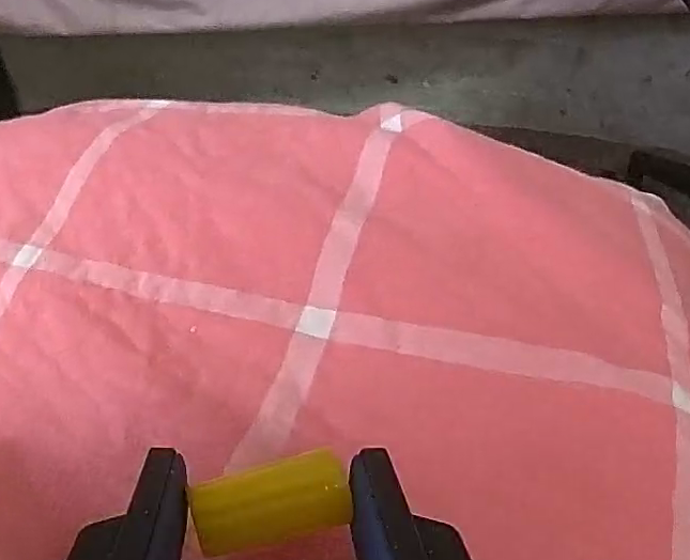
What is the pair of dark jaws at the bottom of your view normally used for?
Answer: Gripping and holding objects.
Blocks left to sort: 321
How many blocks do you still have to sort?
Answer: I still have 321 blocks to sort.
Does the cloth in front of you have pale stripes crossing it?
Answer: Yes, it does.
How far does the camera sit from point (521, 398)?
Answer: 158mm or so.
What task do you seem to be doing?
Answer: Picking up or placing a yellow block.
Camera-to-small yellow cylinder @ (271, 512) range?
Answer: Approximately 113mm.
